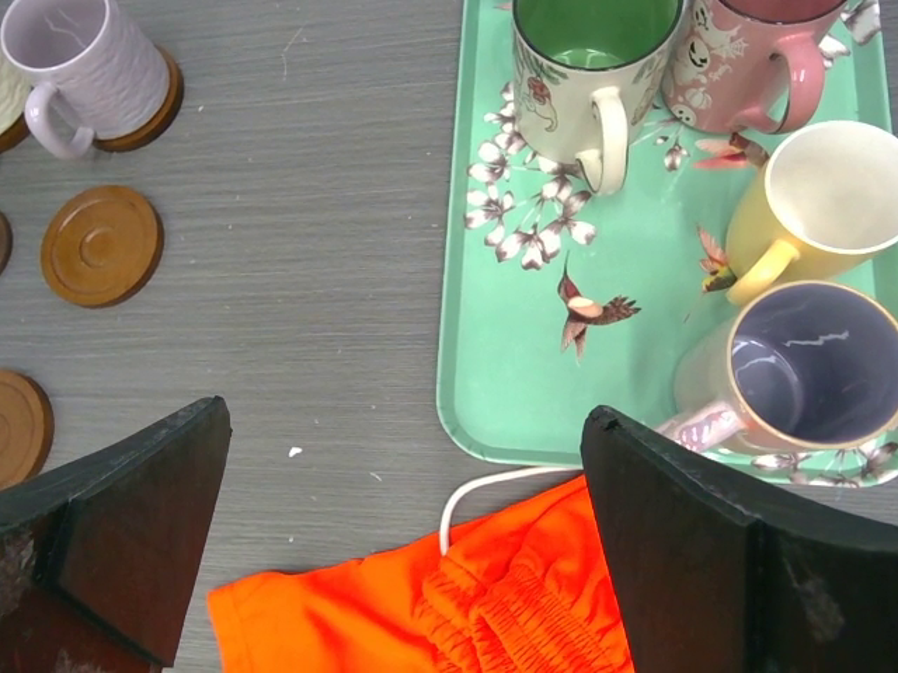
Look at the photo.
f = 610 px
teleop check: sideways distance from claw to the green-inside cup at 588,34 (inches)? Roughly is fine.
5 in to the right

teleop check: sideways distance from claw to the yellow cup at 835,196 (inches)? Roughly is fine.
10 in to the right

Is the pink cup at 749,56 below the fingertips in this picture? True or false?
false

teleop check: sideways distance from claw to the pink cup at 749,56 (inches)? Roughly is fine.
8 in to the right

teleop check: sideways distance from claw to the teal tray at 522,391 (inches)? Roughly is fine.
3 in to the right

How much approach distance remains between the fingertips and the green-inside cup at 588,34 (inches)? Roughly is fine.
15 in

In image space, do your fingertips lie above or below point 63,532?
above

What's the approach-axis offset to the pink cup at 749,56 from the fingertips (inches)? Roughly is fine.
11 in

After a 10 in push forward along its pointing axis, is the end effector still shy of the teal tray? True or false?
false

